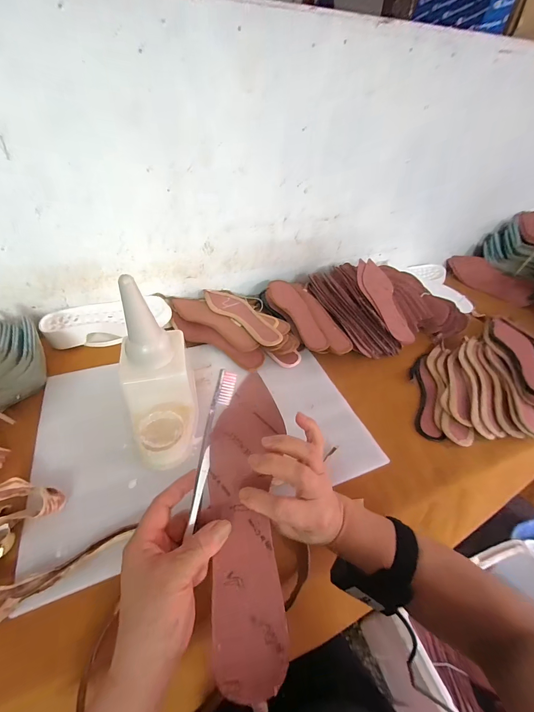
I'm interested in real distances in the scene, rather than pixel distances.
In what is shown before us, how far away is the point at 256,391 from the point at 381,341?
0.387 m

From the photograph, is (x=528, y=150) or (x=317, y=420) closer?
(x=317, y=420)

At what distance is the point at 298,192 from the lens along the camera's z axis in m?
0.680

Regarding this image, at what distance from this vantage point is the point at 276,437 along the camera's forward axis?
0.262 m

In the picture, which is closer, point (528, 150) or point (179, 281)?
point (179, 281)

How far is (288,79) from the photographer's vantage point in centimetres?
54.5

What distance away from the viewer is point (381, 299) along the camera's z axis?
67.7 centimetres

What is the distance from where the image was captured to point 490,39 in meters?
0.630

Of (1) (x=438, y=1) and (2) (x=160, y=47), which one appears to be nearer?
(2) (x=160, y=47)

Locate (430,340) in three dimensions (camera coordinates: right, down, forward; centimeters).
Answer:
(38.6, -3.5, 70.1)

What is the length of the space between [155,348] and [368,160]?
0.677 metres

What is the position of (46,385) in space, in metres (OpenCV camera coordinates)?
(-0.402, 0.055, 0.543)

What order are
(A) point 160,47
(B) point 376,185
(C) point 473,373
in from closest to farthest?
(A) point 160,47 < (C) point 473,373 < (B) point 376,185

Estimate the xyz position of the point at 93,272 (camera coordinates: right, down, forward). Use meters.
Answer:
(-0.364, -0.175, 0.628)

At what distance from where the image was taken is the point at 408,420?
1.760ft

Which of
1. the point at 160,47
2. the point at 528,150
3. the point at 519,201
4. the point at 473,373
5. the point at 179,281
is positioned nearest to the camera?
the point at 160,47

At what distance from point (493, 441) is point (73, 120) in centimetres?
87.2

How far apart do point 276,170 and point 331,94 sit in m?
0.162

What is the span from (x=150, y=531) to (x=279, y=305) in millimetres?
531

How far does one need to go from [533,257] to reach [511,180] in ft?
1.122

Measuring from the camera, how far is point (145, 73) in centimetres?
47.2

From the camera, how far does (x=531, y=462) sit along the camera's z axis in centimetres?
52.3

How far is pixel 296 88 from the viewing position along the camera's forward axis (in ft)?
1.825
